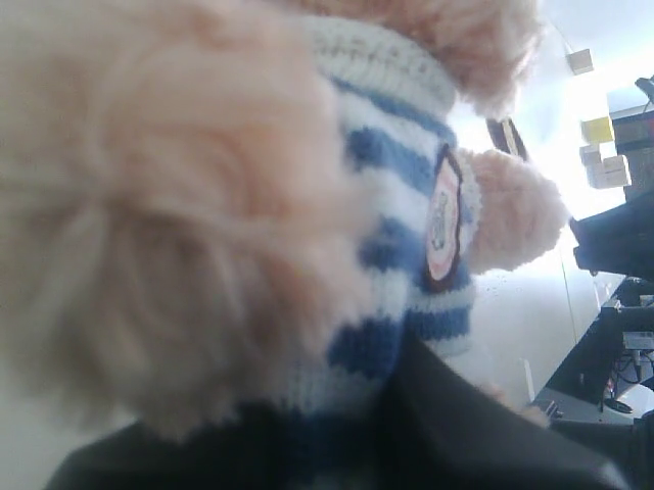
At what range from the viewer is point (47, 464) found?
0.18 metres

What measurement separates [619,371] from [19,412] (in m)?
1.06

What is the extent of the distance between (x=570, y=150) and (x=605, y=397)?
47.9cm

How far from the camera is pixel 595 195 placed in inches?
46.36

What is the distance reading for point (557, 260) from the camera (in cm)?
81.2

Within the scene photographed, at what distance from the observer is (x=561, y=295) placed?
31.45 inches

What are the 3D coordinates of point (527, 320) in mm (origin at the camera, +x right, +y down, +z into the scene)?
(258, 125, 646)

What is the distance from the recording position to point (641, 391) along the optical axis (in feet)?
3.38

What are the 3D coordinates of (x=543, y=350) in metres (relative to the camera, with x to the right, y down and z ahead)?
(0.290, 0.171, 0.675)

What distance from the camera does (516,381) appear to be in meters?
0.58

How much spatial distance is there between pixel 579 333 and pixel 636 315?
17.9 centimetres

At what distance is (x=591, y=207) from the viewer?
1117mm

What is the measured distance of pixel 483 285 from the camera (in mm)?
549

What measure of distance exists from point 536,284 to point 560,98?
516 mm
